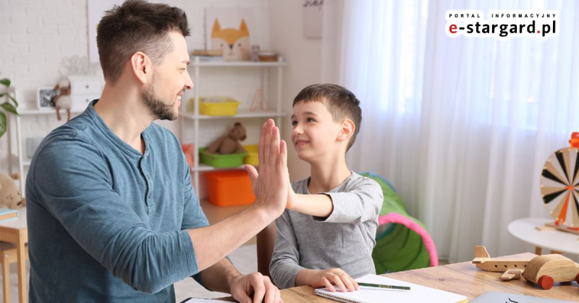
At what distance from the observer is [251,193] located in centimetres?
554

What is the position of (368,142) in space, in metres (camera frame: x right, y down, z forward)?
(0.54, -0.06, 4.41)

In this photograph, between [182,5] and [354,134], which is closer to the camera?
[354,134]

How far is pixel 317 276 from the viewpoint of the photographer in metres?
1.55

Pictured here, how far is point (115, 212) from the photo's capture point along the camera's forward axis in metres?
1.30

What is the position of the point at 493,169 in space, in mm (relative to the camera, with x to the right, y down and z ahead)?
(1102, 97, 3512)

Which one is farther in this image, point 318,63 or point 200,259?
point 318,63

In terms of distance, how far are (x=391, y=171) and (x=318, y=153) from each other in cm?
239

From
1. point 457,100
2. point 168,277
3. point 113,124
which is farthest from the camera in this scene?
point 457,100

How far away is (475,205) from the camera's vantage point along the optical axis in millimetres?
3721

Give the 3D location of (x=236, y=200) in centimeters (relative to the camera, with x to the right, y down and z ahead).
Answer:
(-45, 42, 552)

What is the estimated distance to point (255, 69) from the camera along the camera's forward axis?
5867 mm

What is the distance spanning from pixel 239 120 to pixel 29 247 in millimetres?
4367

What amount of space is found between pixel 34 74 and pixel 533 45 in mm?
3575

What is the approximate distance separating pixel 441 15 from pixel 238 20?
238cm

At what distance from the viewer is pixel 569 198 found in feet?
9.31

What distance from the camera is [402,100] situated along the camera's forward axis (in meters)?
4.23

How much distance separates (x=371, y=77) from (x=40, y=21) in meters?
2.56

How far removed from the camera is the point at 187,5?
550 cm

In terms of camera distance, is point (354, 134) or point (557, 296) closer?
point (557, 296)

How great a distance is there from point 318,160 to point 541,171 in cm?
161

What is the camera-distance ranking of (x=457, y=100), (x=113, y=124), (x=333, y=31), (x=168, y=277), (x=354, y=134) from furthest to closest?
(x=333, y=31)
(x=457, y=100)
(x=354, y=134)
(x=113, y=124)
(x=168, y=277)

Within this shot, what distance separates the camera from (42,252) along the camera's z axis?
1466mm
